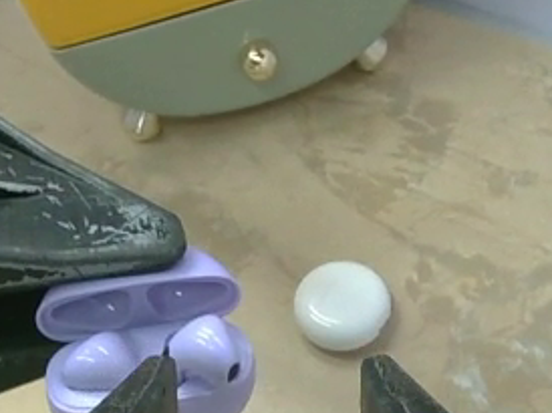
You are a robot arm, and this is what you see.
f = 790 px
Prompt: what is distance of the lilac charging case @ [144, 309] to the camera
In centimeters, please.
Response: 18.4 centimeters.

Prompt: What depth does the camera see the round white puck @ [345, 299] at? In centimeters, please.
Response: 40.1 centimeters.

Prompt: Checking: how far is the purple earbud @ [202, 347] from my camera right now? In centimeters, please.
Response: 18.0 centimeters.

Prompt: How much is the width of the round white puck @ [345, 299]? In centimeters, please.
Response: 4.8 centimeters.

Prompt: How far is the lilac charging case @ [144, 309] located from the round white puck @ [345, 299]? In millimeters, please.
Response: 227 millimeters.

